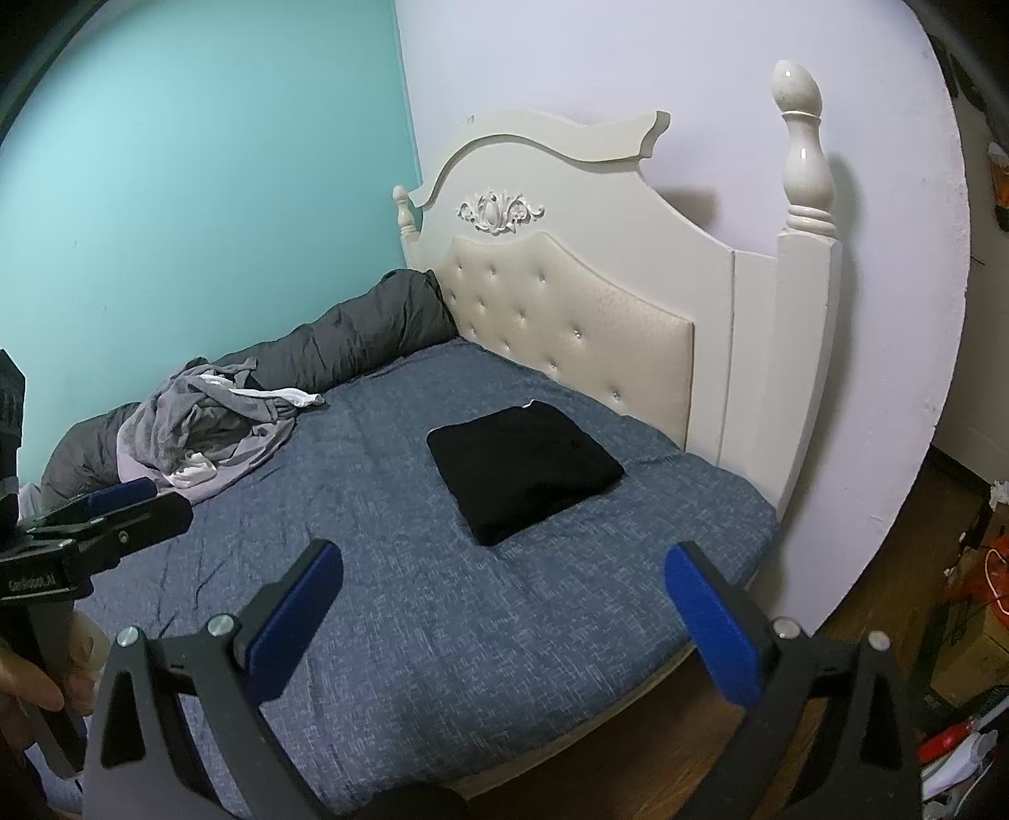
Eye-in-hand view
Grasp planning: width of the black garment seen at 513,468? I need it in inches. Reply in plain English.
The width of the black garment seen at 513,468 is 8.7in.
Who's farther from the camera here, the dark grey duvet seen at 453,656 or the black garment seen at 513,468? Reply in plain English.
Between the dark grey duvet seen at 453,656 and the black garment seen at 513,468, the greater distance from the camera belongs to the black garment.
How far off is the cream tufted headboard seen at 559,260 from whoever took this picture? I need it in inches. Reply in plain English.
The cream tufted headboard seen at 559,260 has a depth from the camera of 25.6in.
